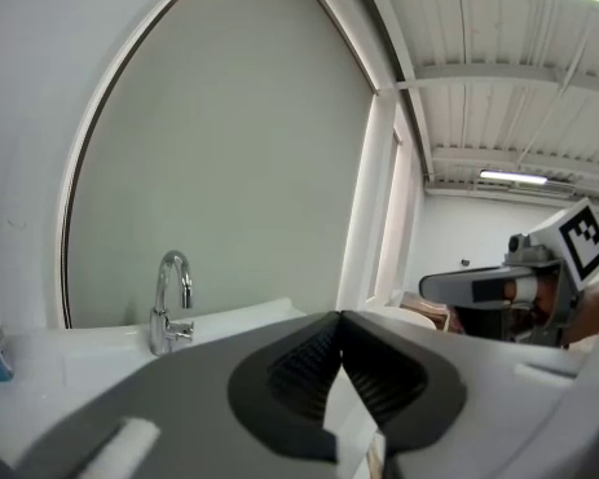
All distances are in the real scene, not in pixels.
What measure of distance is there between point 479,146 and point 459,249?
2.193m

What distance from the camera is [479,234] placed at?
3024mm

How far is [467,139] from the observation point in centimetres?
195.9

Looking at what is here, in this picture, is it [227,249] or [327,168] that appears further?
[327,168]

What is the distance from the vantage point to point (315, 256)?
1.204 m

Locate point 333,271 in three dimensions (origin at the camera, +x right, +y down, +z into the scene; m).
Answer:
(0.244, 0.237, 1.418)

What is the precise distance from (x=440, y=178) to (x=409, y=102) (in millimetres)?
2479

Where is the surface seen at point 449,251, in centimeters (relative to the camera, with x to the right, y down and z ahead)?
(314.9, 32.3, 339.4)

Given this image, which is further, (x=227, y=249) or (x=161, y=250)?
(x=227, y=249)

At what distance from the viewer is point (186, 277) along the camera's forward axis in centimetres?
31.6

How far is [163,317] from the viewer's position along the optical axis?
1.261ft

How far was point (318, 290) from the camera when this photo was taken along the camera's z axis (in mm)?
1314

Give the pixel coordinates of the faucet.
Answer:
(159,332)

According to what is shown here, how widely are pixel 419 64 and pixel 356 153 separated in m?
1.200

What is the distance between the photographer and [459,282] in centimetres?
13.9

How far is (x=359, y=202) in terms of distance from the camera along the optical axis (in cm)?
149.8

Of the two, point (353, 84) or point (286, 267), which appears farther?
point (353, 84)

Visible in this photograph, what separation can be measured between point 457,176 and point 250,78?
429.9 centimetres
